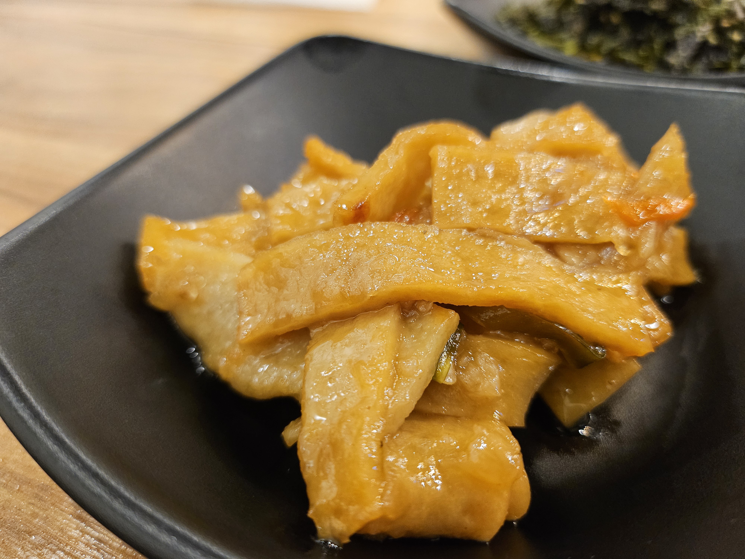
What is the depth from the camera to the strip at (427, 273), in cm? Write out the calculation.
Opposite edges: (238, 284), (647, 294)
Real span across the view ≈ 8.5 cm
Span in pixels = √((647 − 238)² + (294 − 284)²) = 409 px
Focal length ≈ 520 px
Distance = focal length × real span ÷ span in pixels = 520 × 8.5 ÷ 409 = 10.8 cm
